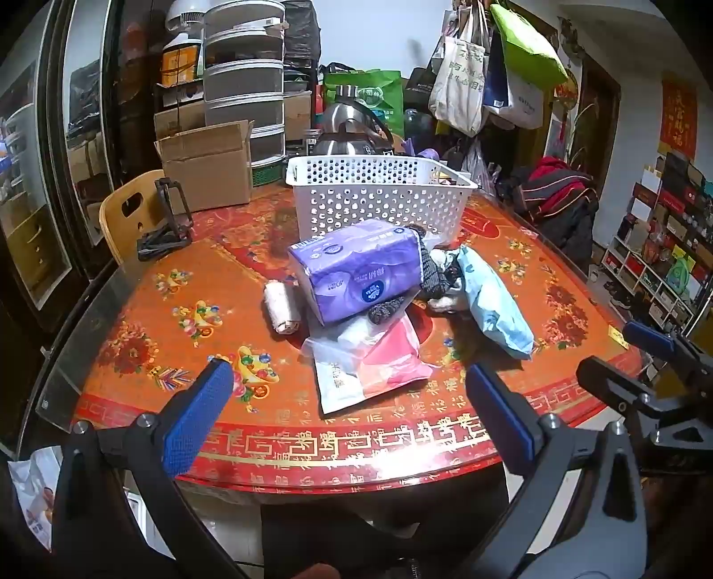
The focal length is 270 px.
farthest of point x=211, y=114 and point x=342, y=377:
point x=211, y=114
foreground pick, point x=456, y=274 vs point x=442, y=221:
point x=456, y=274
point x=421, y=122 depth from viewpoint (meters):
1.22
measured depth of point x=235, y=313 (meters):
0.33
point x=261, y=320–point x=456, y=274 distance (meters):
0.25
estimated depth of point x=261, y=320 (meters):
0.33
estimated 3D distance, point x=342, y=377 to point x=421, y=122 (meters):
1.39
